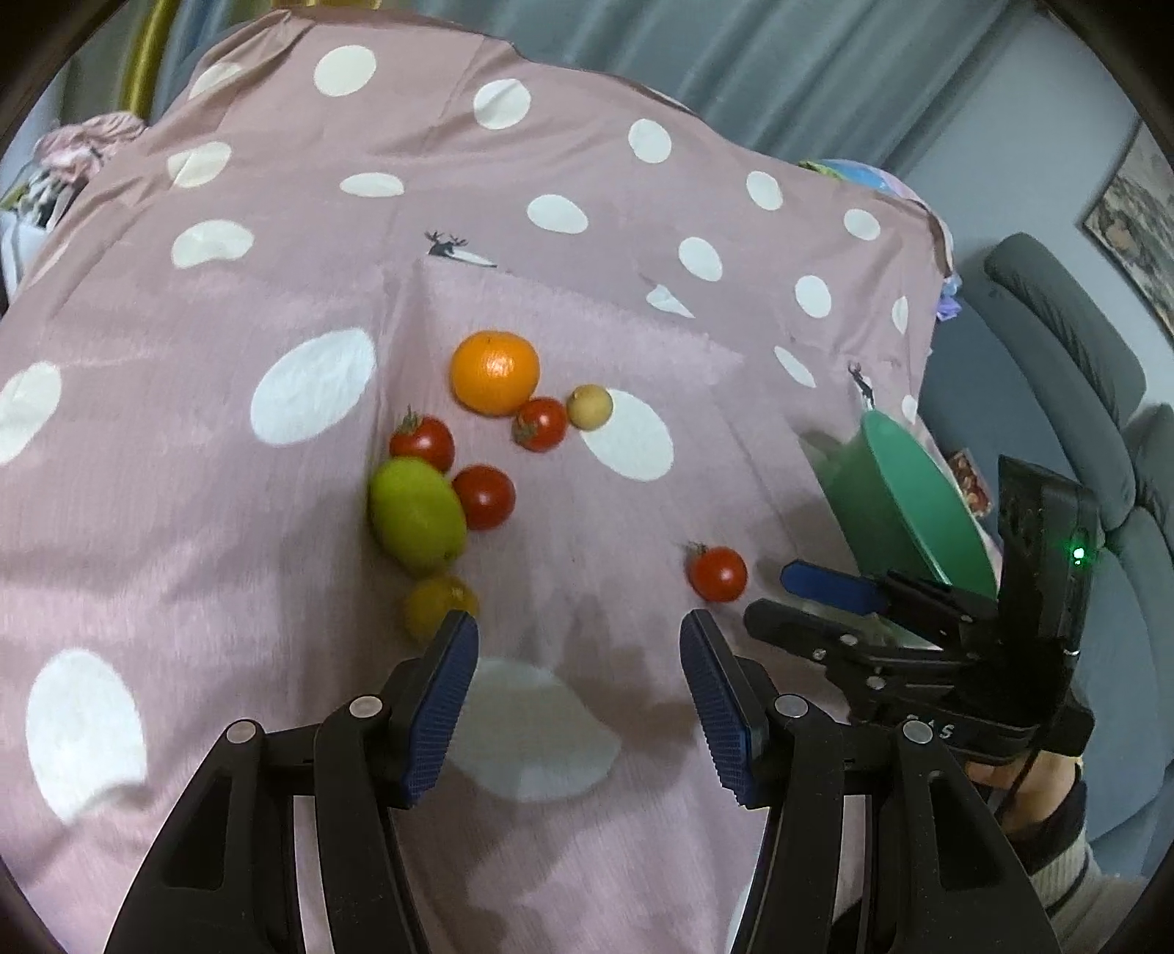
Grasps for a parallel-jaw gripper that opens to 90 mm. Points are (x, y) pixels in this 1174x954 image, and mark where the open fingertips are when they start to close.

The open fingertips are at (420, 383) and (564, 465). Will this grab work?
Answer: No

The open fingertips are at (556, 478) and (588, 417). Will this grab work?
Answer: No

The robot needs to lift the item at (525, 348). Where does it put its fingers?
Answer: [[440, 365], [574, 441]]

